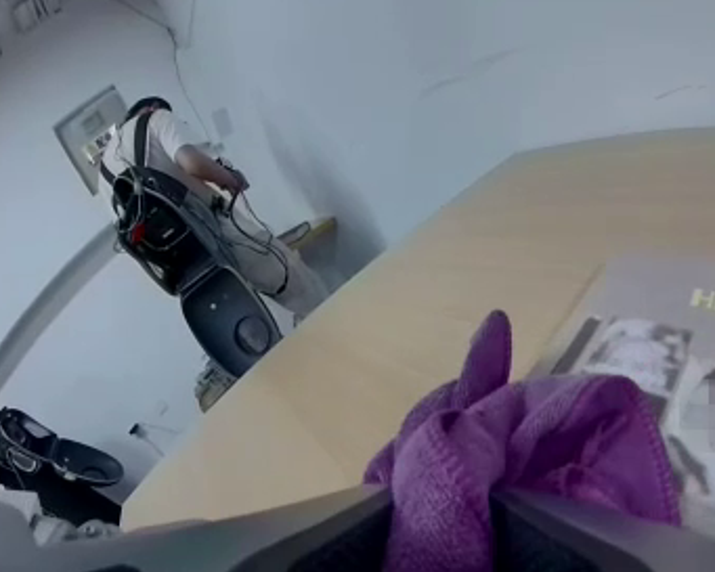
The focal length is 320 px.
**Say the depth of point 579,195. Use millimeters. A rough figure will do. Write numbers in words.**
three hundred twenty-six millimetres

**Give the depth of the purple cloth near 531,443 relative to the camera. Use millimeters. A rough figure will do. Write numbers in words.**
ninety-one millimetres

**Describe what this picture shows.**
A tilted view shows a gripper holding a cloth over a light wooden table, with a person wearing a backpack-like device standing near a pale wall behind it.

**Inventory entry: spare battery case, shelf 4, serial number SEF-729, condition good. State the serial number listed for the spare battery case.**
The serial number is SEF-729.

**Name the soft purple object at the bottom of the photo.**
A cloth.

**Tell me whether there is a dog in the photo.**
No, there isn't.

